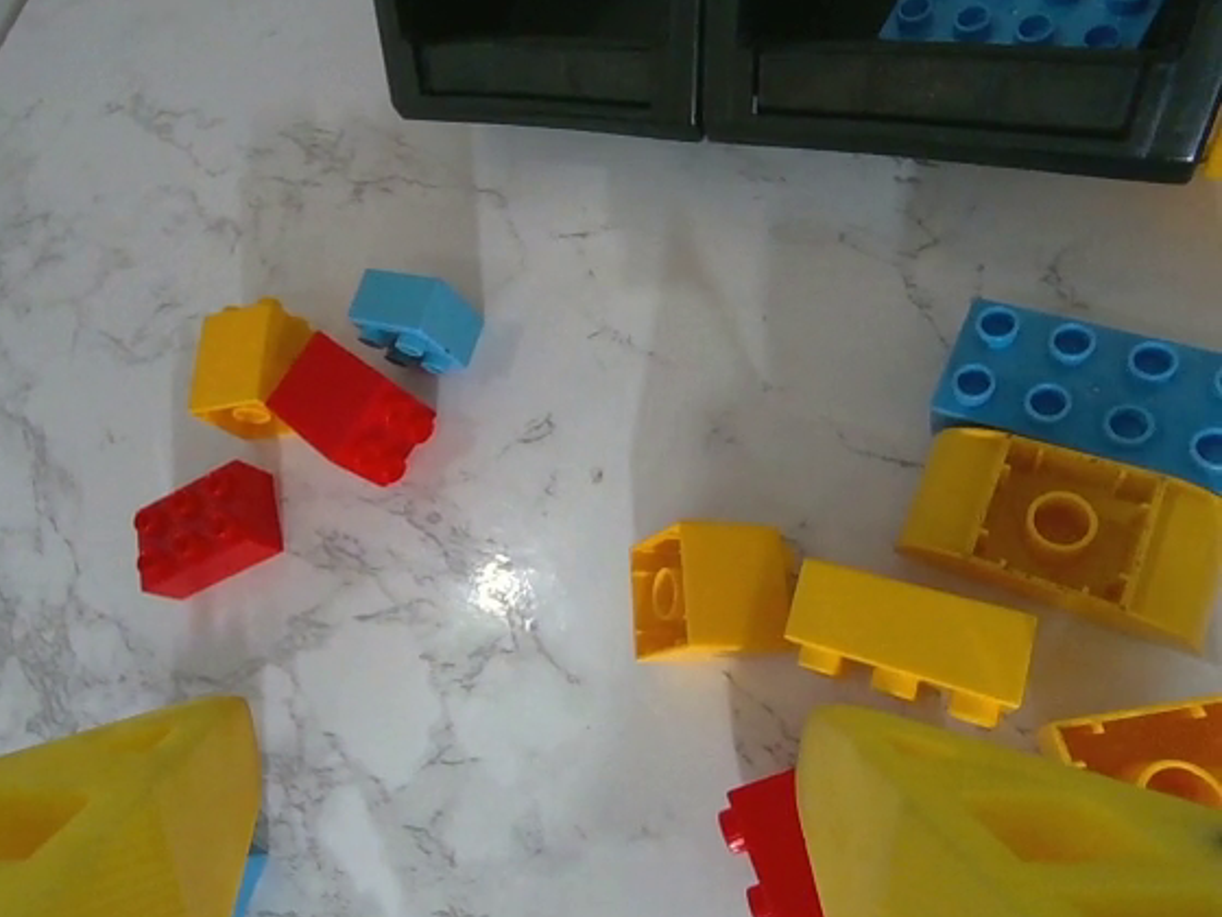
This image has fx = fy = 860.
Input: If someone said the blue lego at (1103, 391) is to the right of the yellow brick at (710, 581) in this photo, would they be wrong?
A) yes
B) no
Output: B)
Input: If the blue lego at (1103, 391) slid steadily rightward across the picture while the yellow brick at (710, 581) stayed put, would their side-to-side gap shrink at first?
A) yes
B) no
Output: B)
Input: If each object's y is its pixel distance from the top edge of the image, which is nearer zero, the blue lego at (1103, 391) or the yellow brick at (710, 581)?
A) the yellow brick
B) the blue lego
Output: B)
